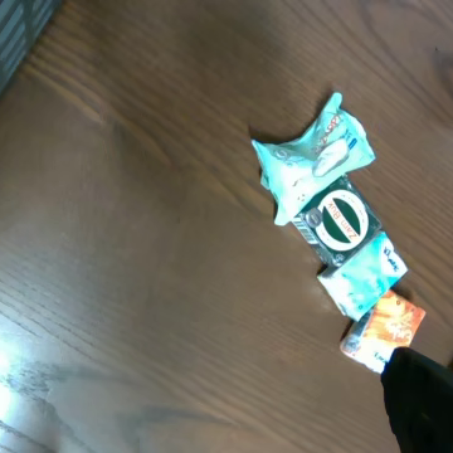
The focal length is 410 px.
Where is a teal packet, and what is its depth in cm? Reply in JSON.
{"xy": [303, 162], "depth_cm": 35.5}
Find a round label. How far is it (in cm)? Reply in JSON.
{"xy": [346, 220], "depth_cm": 37.6}
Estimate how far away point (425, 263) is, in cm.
42.7
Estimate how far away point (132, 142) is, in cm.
35.4
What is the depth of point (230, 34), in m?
0.38
